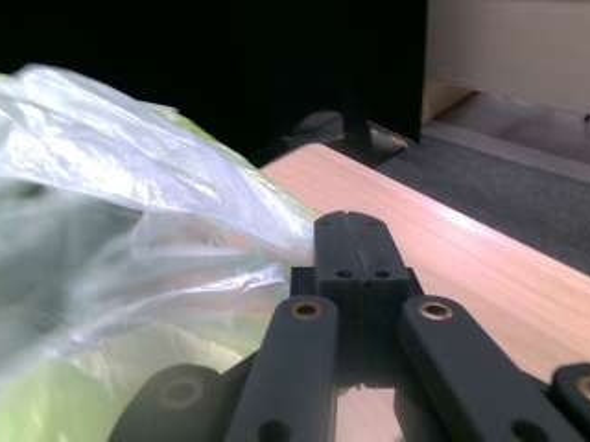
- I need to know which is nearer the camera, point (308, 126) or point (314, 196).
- Point (314, 196).
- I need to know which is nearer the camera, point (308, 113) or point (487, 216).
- Point (487, 216).
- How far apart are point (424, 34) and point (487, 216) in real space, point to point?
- 0.64 metres.
